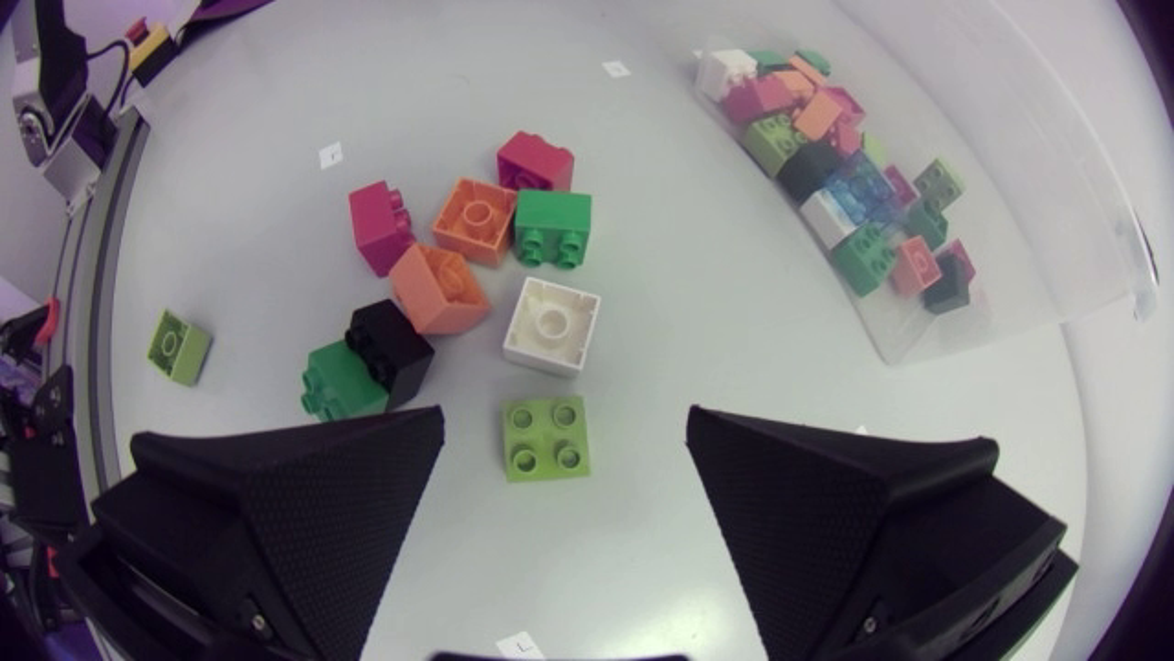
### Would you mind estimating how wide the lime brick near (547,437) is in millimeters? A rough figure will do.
Somewhere near 31mm.

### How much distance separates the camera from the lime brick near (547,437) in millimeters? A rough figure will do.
Roughly 150mm from the viewpoint.

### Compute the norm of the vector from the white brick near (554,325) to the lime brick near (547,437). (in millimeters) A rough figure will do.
Straight line: 46mm.

